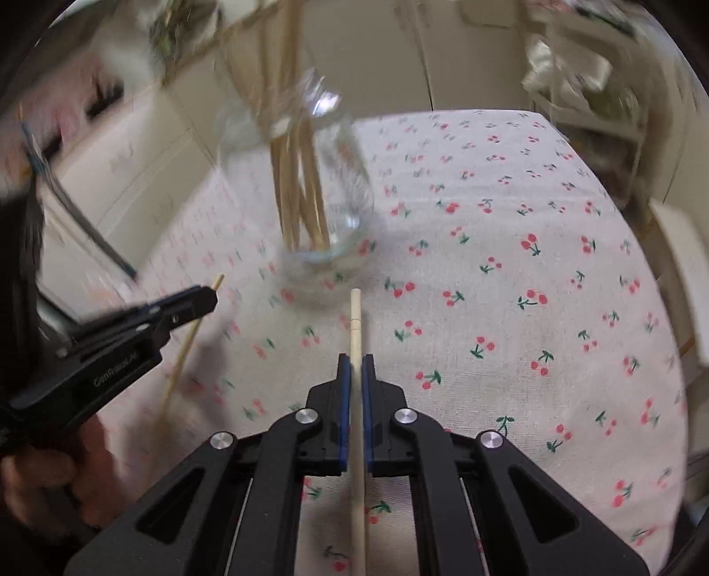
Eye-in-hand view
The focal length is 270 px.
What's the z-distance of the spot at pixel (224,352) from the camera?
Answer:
16.9 cm.
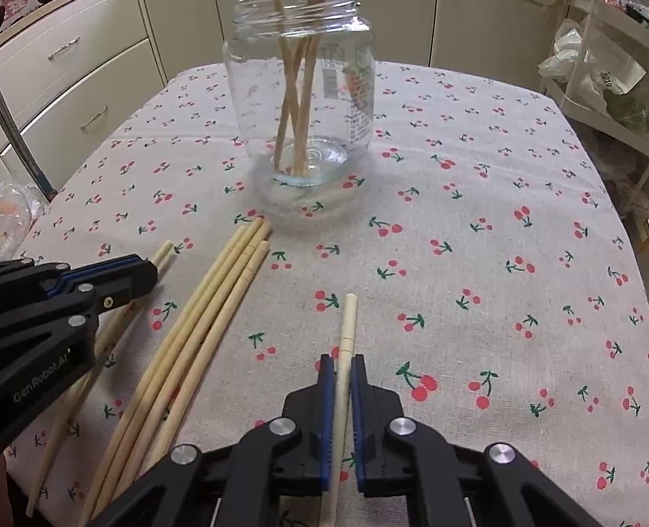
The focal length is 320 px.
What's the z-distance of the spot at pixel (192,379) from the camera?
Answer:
12.6 cm.
